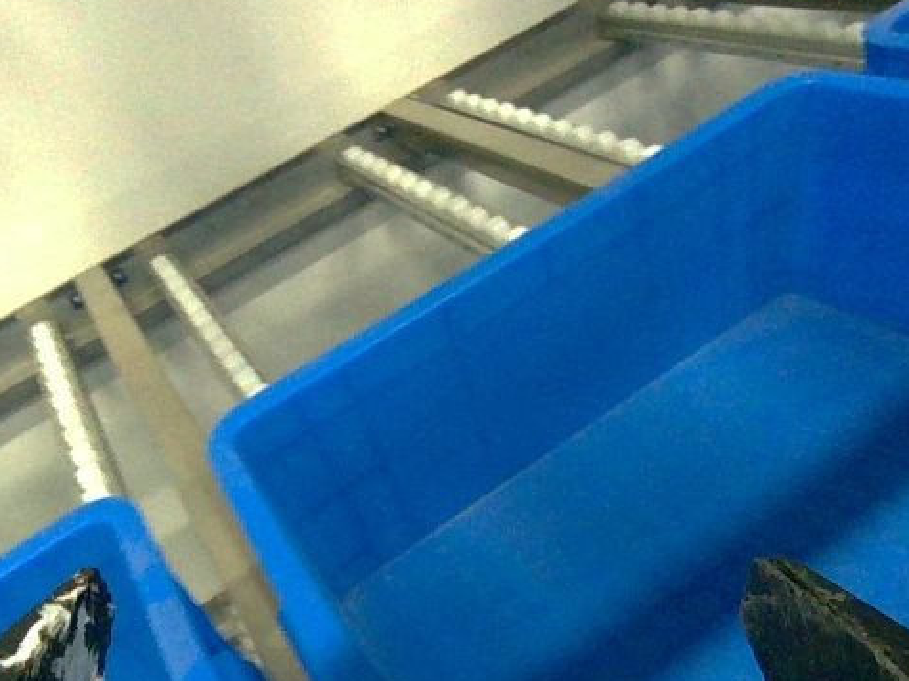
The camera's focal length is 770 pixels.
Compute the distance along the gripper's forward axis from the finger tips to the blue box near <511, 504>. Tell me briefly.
Roughly 32.1 centimetres ahead of the tips.
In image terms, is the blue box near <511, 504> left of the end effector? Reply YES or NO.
NO
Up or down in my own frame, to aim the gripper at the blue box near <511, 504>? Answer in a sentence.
Move down.
